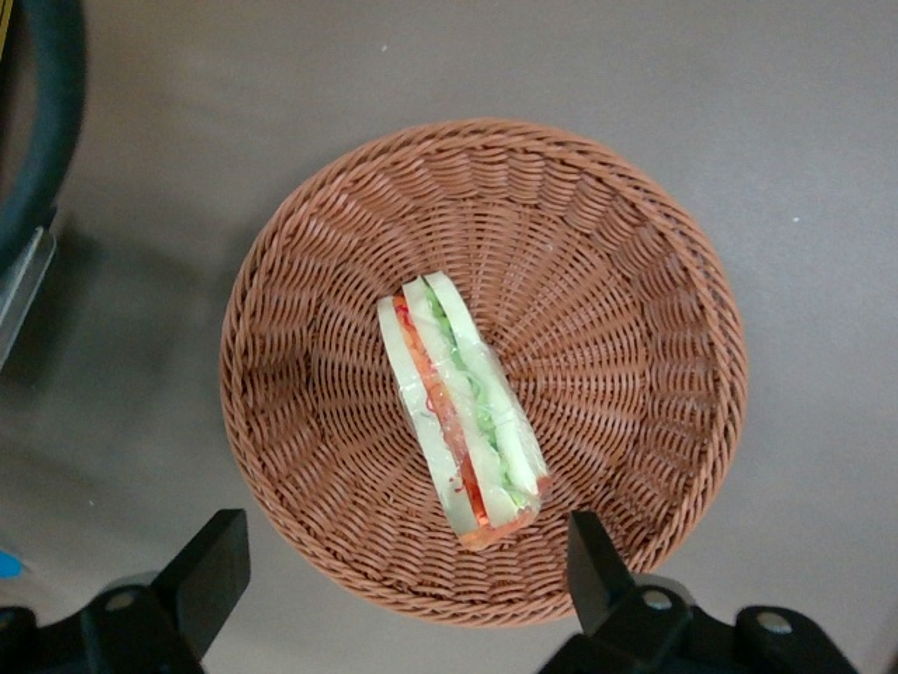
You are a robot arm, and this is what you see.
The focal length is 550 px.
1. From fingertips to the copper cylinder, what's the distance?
copper cylinder not visible
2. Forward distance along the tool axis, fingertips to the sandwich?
~10.1 cm
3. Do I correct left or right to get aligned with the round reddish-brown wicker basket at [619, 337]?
right
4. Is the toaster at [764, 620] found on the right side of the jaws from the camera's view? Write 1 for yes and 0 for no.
not in view
